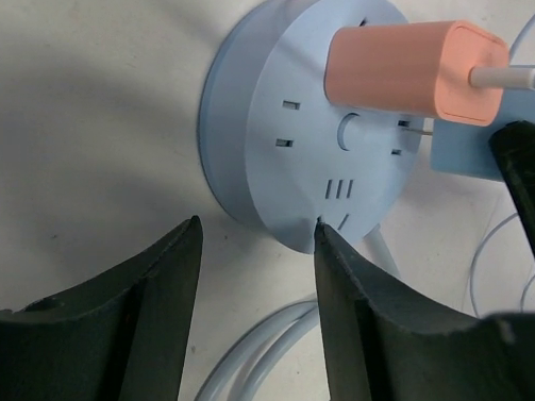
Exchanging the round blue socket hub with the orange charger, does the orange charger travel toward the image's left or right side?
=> Left.
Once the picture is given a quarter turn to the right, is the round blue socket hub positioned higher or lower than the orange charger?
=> Higher.
